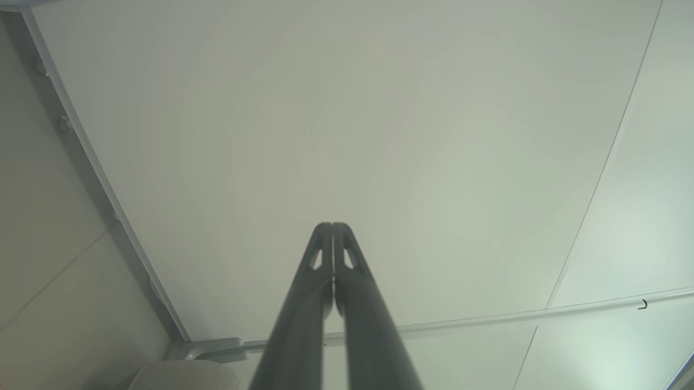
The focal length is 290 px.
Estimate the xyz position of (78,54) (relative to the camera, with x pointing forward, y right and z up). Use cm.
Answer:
(49.8, -49.1, 26.0)

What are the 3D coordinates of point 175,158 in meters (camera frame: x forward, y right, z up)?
(0.602, -0.367, 0.080)

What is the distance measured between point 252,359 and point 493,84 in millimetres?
1051

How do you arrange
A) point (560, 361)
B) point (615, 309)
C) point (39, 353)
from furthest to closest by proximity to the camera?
point (560, 361) → point (615, 309) → point (39, 353)

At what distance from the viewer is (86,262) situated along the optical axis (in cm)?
61.0

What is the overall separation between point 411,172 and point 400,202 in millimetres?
81

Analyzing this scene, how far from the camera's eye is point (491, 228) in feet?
2.467

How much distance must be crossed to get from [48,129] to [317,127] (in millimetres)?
561

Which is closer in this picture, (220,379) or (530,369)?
(220,379)

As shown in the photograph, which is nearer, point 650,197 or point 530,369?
point 650,197

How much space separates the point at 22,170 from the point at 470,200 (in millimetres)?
937

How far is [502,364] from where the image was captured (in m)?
1.022

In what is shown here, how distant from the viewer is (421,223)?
736 millimetres

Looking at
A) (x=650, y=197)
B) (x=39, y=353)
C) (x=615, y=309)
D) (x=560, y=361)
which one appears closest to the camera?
(x=39, y=353)

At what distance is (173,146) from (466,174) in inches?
25.58

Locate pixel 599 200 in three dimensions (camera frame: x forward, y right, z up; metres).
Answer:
(0.725, 0.643, -0.012)

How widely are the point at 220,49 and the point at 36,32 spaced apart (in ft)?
1.086

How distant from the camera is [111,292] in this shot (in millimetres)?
671

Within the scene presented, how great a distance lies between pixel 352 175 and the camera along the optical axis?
66.0cm

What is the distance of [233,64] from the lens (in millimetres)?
534

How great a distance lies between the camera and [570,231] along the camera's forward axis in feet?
2.515

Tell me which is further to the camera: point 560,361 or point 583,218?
point 560,361

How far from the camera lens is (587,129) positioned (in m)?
0.640
